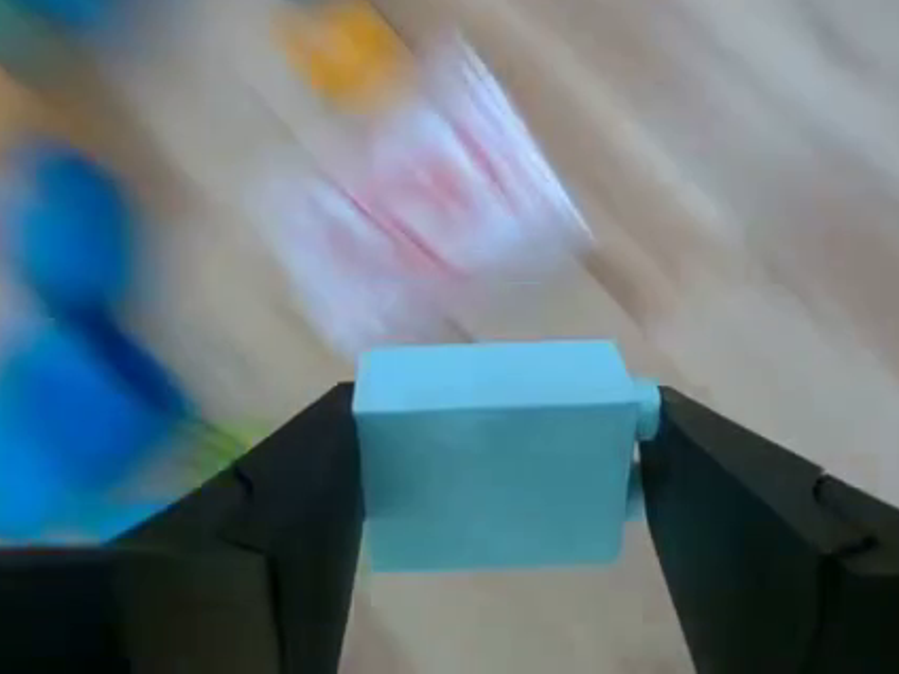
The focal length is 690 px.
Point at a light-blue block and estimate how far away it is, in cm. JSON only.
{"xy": [503, 422], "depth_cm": 9.4}
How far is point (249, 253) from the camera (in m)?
0.264
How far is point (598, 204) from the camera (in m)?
0.226
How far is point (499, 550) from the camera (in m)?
0.105
